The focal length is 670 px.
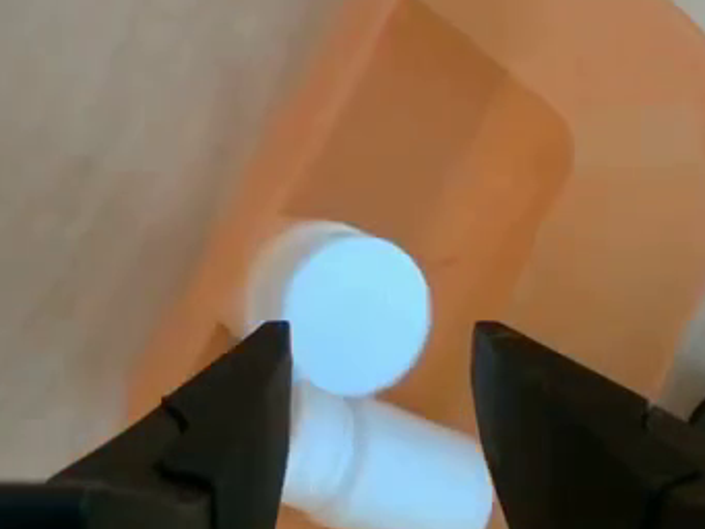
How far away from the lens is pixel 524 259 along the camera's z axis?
0.255m

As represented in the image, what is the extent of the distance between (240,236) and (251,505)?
138mm

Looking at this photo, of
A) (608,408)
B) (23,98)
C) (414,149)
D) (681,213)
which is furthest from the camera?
(681,213)

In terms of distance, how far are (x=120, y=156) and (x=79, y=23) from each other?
0.125 feet

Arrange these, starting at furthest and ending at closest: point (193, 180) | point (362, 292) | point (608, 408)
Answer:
point (193, 180) → point (362, 292) → point (608, 408)

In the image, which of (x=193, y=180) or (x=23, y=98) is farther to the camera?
(x=193, y=180)

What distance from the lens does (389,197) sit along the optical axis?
0.743 ft

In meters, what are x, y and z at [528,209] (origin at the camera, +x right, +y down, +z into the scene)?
(0.065, -0.021, 0.252)

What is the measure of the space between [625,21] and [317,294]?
0.627ft

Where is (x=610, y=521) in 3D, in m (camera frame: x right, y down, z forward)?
(0.025, 0.025, 0.067)

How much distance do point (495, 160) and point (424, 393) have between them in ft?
0.287

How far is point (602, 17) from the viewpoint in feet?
0.846

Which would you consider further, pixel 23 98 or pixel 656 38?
pixel 656 38

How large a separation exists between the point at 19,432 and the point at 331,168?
0.122 metres

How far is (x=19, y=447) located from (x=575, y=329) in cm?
19.2

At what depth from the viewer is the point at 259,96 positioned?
203 millimetres

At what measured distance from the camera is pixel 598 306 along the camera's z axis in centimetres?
25.4

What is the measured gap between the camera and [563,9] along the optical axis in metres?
0.250

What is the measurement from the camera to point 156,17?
0.186 meters

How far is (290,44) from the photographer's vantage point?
205 mm

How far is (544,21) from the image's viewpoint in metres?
0.246

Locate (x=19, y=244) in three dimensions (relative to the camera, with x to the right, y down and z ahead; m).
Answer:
(-0.092, -0.005, 0.178)

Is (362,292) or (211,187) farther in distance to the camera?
(211,187)
